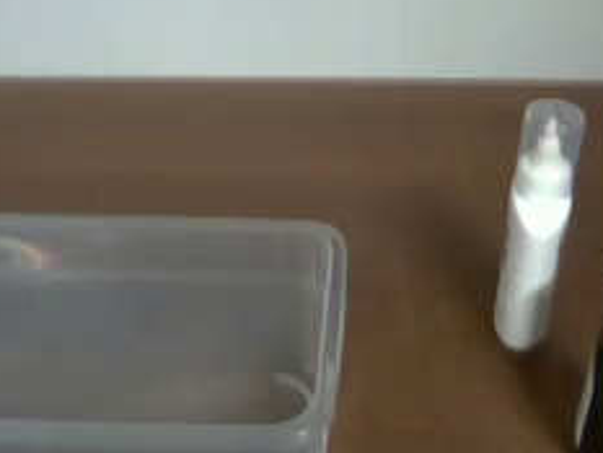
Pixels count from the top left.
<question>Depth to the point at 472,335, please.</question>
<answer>It's roughly 49.4 cm from the lens.</answer>
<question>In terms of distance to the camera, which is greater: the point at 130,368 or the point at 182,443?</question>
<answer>It's the point at 130,368.</answer>
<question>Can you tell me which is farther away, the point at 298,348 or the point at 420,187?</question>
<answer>Looks like the point at 420,187.</answer>
